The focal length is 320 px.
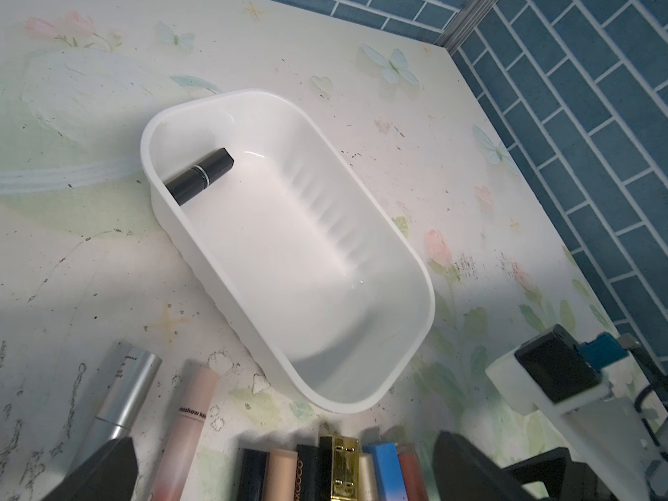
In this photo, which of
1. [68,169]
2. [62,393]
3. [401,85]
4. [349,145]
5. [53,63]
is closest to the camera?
[62,393]

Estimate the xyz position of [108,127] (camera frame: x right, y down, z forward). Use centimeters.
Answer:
(-20.1, -10.2, 25.9)

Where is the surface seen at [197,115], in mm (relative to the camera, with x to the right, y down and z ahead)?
(-111, -101, 245)

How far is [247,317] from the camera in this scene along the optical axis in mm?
199

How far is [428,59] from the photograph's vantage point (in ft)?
2.203

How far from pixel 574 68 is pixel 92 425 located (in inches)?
30.98

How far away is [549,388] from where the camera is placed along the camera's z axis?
0.197 metres

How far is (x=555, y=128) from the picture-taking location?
25.22 inches

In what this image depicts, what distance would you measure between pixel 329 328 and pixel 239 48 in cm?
34.3

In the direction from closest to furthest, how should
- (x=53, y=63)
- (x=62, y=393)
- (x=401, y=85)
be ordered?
(x=62, y=393), (x=53, y=63), (x=401, y=85)

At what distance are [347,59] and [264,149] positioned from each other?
0.895ft

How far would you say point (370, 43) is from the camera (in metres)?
0.575

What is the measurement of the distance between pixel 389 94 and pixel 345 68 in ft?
0.273

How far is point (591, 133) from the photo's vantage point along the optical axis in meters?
0.604

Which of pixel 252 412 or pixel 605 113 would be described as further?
pixel 605 113

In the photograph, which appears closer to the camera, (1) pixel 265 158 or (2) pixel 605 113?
(1) pixel 265 158

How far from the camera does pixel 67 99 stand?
249 millimetres

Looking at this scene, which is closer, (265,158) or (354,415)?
(354,415)

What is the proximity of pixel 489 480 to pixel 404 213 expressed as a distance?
0.369 meters

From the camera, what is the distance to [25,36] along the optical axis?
0.826 feet

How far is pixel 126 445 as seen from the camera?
0.079 metres

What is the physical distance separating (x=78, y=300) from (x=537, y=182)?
735 millimetres

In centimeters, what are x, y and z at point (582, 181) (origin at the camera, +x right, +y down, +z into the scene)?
(40.8, -10.7, 62.0)
